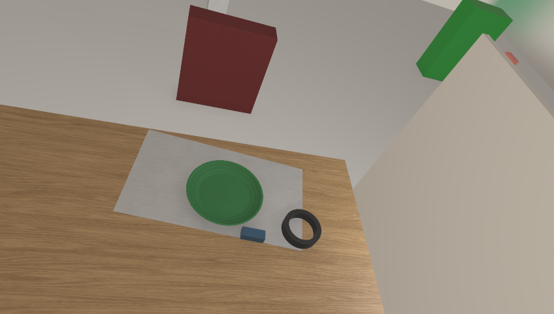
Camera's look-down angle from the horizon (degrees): 46
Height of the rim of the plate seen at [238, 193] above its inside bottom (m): 0.015
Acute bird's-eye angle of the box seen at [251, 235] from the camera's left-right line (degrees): 2
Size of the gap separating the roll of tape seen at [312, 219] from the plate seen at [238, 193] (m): 0.067
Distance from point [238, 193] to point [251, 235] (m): 0.131
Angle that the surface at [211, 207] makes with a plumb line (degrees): 89
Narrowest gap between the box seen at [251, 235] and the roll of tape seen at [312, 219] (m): 0.051
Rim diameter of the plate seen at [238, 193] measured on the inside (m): 0.190
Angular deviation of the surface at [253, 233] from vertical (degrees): 89
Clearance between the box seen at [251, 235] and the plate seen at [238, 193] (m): 0.007
